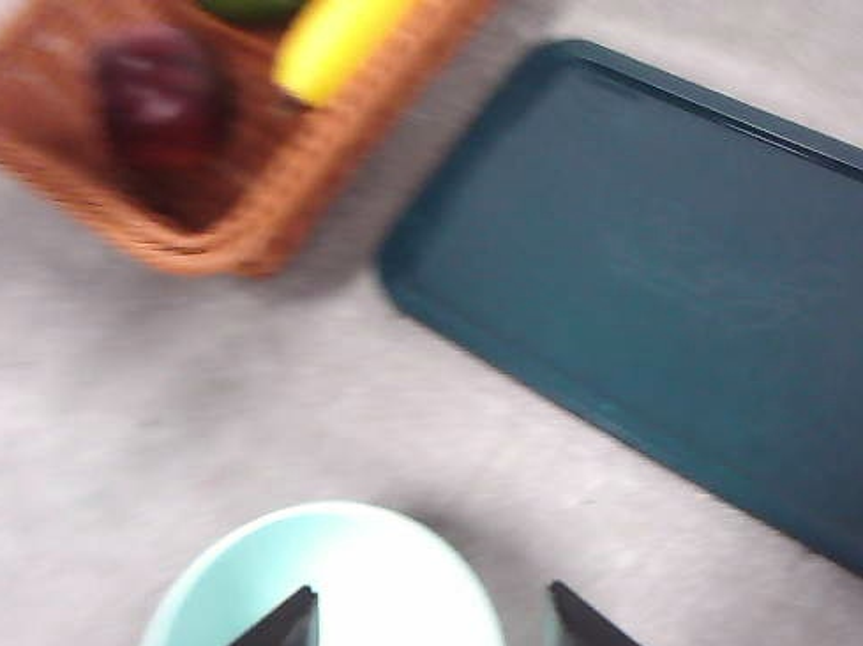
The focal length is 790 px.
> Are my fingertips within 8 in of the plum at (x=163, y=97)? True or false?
False
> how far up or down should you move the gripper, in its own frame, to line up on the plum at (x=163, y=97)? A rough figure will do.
Up 3 in
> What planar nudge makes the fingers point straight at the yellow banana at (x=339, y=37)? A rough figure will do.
Left 2 in, up 4 in
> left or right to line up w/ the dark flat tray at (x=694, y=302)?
Right
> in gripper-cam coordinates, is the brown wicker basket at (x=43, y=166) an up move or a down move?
Up
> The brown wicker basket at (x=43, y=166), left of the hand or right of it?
Left
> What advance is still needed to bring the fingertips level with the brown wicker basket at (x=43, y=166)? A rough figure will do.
10 in
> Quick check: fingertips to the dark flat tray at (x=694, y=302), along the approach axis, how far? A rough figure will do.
9 in
